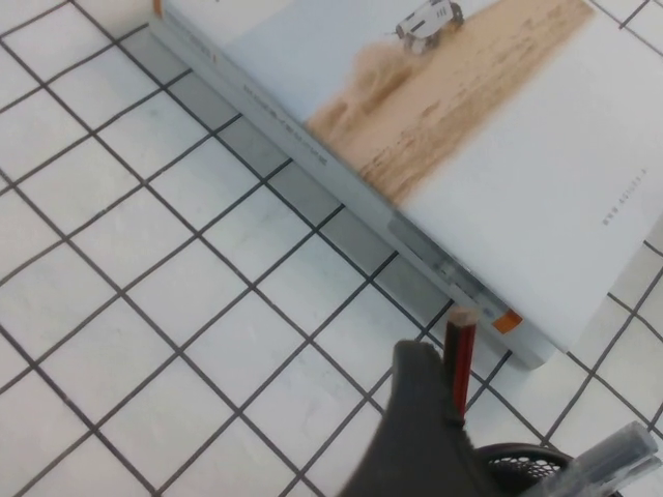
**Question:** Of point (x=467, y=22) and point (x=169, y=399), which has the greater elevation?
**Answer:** Point (x=467, y=22).

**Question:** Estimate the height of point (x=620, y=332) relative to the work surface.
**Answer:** 0 mm.

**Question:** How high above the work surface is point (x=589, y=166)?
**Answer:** 36 mm.

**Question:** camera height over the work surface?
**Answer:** 291 mm.

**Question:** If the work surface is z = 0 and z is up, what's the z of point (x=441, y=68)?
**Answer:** 35 mm.

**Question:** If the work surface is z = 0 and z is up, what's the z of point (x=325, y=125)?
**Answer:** 34 mm.

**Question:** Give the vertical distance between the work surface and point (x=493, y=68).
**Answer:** 35 mm.

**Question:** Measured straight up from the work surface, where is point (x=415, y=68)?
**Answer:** 35 mm.

